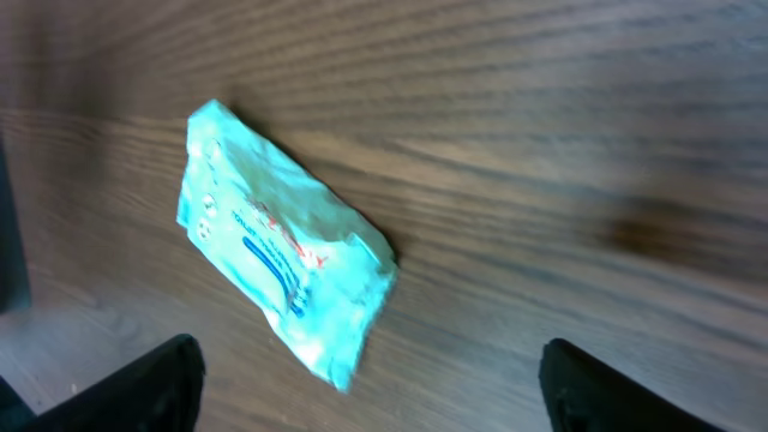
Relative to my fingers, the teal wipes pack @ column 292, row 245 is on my left.
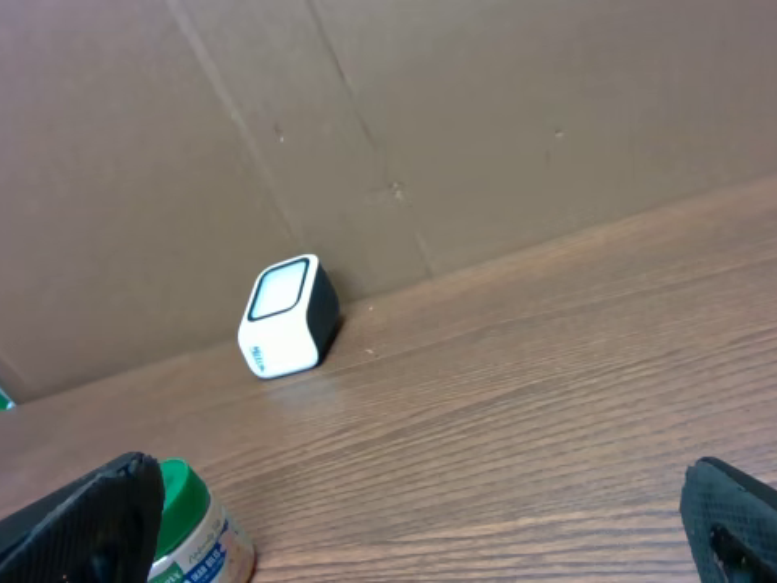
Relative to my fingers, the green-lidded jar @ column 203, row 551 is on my left.
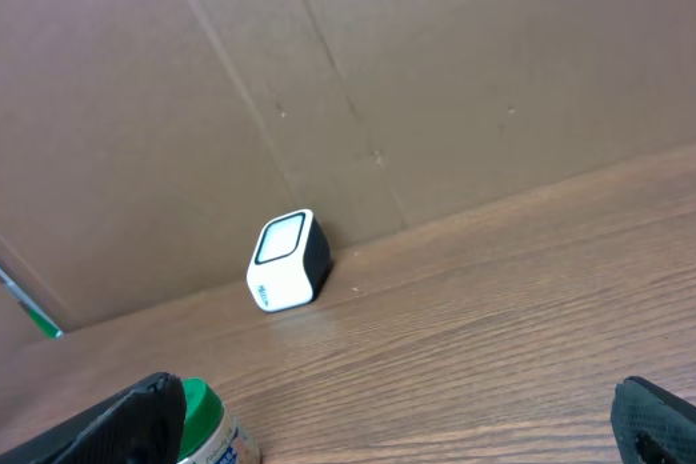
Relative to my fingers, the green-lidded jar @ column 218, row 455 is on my left.
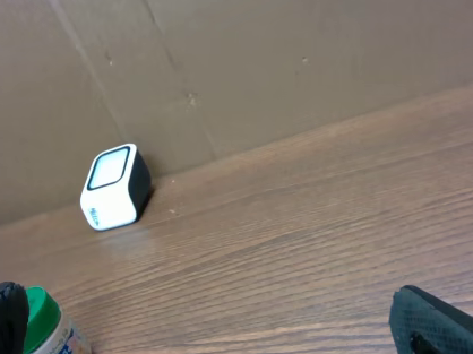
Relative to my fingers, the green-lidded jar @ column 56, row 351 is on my left.
